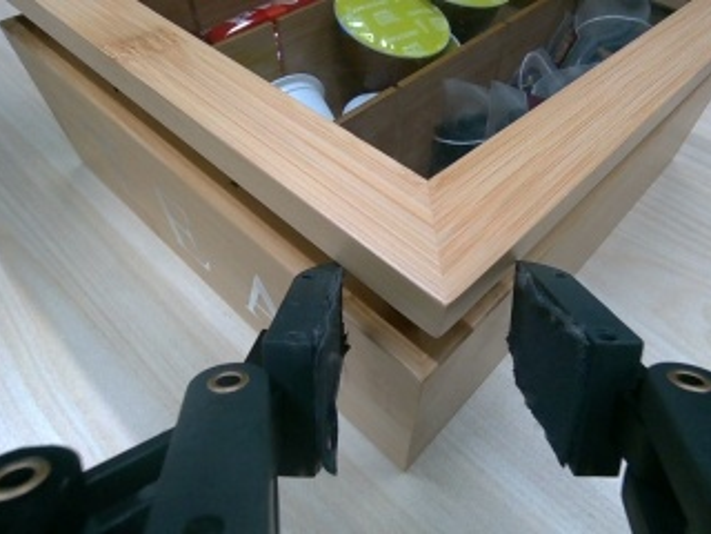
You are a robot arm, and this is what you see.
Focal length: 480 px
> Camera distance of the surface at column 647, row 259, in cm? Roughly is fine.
The estimated depth of the surface at column 647, row 259 from the camera is 22 centimetres.
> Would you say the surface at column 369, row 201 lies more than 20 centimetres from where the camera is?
nope
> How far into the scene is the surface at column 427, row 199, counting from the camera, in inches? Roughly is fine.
In camera coordinates, the surface at column 427, row 199 has a depth of 4 inches.
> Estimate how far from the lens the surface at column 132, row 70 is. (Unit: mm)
Measured from the camera, the surface at column 132, row 70 is 124 millimetres away.
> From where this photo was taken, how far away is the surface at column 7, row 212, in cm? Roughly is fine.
From the viewpoint of this photo, the surface at column 7, row 212 is 24 centimetres away.
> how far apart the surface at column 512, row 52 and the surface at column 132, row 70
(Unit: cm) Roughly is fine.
A string stretched from the surface at column 512, row 52 to the surface at column 132, row 70 would measure 16 centimetres.
